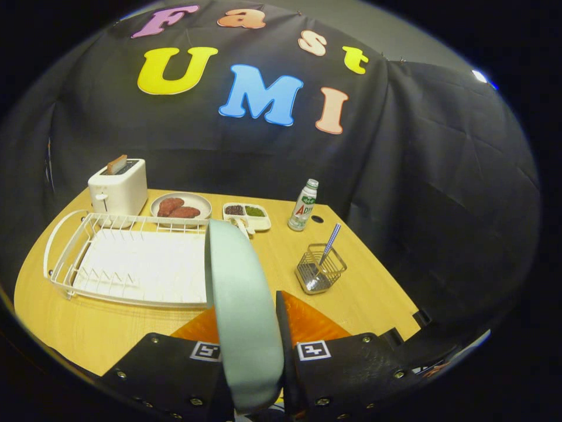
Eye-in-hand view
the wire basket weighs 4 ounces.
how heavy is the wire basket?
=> 4 ounces
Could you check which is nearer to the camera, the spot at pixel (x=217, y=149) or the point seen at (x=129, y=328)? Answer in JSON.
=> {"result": "point seen at (x=129, y=328)"}
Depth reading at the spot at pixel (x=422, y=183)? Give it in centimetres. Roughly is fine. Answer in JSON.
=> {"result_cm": 77}
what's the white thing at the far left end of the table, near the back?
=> it's a white toaster with a slice of bread sticking out of the top.
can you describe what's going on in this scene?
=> a gripper is holding a pale green curved object, maybe a plate or bowl, over a light wooden table. on the table there's a rack, a toaster, some plated food, a bottle and a little wire basket with a utensil in it. behind it all is a black curtain with colourful letters on it.
